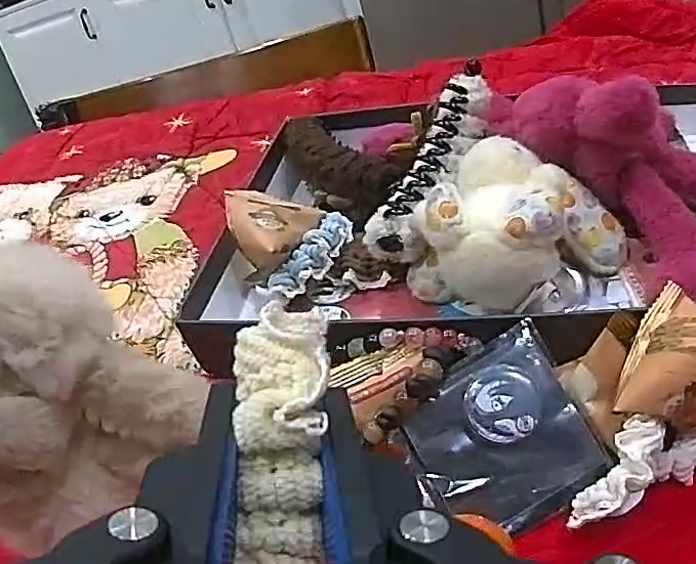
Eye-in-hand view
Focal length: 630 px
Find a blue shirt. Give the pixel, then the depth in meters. no blue shirt visible
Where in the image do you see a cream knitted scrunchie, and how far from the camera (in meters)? (283, 430), 0.100m
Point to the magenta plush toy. (647, 164)
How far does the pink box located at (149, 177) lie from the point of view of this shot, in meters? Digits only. no pink box in this image
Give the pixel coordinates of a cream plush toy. (503, 215)
